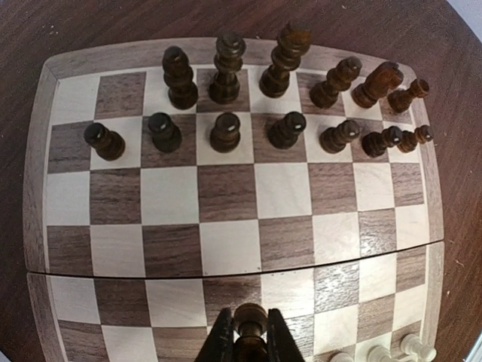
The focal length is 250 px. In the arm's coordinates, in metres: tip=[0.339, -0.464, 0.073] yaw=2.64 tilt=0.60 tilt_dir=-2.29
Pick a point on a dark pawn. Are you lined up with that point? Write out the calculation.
Dark pawn: pixel (108, 142)
Where the gripper would land if lowered vertically: (250, 319)
Error right in the picture ≈ -0.068 m
Error up in the picture ≈ 0.076 m
Picture right, in the arm's axes = (cos(yaw), sin(yaw)) = (cos(2.64), sin(2.64)) = (-0.877, 0.481)
Picture up, in the arm's axes = (-sin(yaw), cos(yaw)) = (-0.481, -0.877)
Move = error right · picture right + error up · picture up = -0.068 · (-0.877, 0.481) + 0.076 · (-0.481, -0.877) = (0.023, -0.099) m
New position = tip + move = (0.339, -0.464) + (0.023, -0.099) = (0.362, -0.563) m
Distance to move = √(0.023² + (-0.099)²) = 0.102 m
Lined up (within 0.02 m)? 0.102 ≥ 0.02, so no
